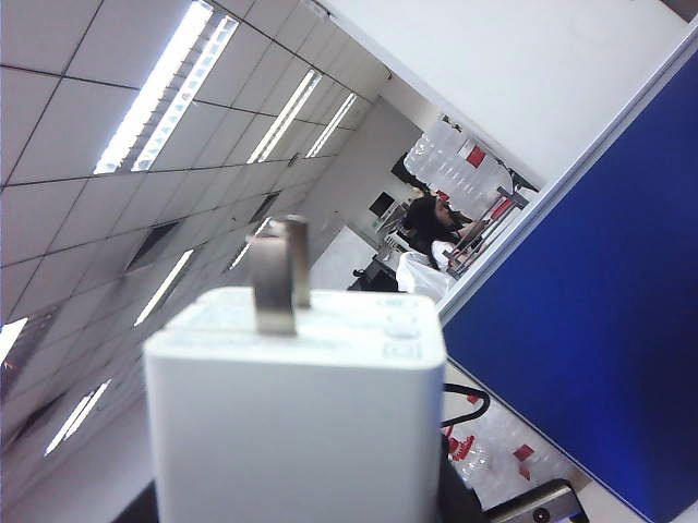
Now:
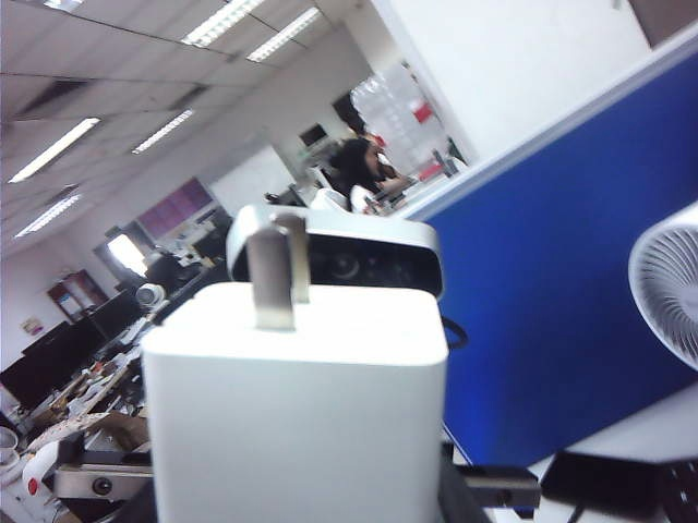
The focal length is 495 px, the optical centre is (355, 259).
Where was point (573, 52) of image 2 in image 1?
[607, 54]
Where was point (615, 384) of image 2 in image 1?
out of view
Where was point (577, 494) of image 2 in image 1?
out of view
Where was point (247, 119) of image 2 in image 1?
[318, 209]
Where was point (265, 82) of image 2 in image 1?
[325, 172]
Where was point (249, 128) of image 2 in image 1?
[322, 216]
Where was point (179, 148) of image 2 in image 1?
hidden
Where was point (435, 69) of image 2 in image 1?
[474, 115]
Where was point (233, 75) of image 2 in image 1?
[297, 175]
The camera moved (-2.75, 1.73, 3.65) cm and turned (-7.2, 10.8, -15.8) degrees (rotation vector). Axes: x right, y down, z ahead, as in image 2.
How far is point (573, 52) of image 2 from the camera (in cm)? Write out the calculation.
In image 1: (607, 54)
Lens distortion: small
Corrected for the turn = (607, 54) rotated by (7.2, -10.8, 15.8) degrees = (560, 62)
Parallax in x = 560 - 573 = -13 px
Pixels from centre = 560 - 355 = 205 px
Depth = (focal length · move right - pixels from centre · move ahead) / parallax = (495 · (-2.75) - 205 · 3.65) / (-13) = (-1361.25 - 748.25) / (-13) = -2109.5 / (-13) = 162.3 cm
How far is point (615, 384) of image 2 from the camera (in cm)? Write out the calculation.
In image 1: out of view, so can't triangulate
Depth ≈ 69.6 cm
